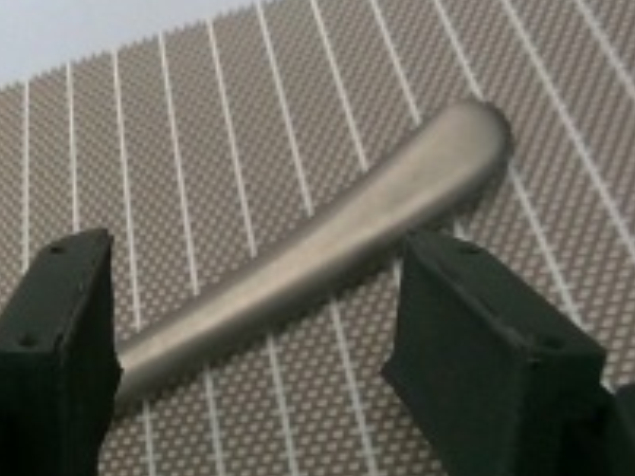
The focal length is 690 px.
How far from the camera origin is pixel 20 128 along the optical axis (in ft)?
0.553

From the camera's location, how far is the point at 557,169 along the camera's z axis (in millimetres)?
140

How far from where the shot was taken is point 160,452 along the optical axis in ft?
0.409

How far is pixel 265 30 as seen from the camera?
170mm

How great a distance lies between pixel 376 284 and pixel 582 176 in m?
0.043

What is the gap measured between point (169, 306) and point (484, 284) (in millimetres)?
72

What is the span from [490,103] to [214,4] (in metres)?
0.075

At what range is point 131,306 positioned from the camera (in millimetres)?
140

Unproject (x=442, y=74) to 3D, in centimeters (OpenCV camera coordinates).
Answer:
(2.6, -3.5, 15.5)

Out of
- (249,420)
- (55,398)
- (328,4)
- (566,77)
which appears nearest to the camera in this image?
(55,398)

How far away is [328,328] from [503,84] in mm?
64

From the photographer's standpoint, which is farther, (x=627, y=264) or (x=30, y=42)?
(x=30, y=42)

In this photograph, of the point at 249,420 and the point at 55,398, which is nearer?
the point at 55,398

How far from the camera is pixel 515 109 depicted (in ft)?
0.485

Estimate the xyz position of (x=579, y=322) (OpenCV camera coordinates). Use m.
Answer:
(0.044, 0.014, 0.127)

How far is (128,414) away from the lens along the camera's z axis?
0.422 ft

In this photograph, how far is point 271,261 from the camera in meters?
0.133
